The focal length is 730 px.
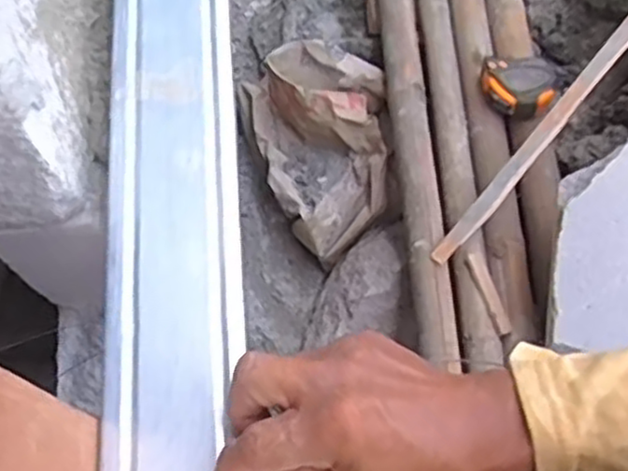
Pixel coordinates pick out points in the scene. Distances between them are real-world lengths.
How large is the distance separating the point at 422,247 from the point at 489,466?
0.560m

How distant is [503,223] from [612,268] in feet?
0.571

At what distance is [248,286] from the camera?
1.059 meters

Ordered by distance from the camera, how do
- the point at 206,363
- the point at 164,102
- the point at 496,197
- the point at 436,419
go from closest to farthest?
1. the point at 436,419
2. the point at 206,363
3. the point at 164,102
4. the point at 496,197

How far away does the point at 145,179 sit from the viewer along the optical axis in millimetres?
411

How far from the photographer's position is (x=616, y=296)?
752 mm

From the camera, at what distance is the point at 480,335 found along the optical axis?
0.837m

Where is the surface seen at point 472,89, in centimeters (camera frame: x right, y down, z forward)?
(21.1, -19.5, 97.5)

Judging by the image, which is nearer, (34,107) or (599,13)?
(34,107)

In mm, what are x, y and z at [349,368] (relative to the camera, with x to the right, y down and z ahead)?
(15, 58, 321)

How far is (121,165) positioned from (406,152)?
1.857 feet

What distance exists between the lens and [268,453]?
31.0 centimetres

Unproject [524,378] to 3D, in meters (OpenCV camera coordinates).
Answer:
(0.098, 0.066, 0.339)

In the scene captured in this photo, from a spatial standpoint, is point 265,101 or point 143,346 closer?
point 143,346

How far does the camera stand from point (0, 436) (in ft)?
0.838

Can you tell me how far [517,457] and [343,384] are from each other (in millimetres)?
83

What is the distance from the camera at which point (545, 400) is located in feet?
1.068

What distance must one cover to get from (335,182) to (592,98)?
0.390 metres

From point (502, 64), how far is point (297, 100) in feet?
0.913

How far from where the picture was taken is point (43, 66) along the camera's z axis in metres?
0.390

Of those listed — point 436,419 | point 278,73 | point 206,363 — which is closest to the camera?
point 436,419

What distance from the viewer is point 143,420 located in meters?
0.356

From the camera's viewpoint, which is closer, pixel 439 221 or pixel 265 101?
pixel 439 221
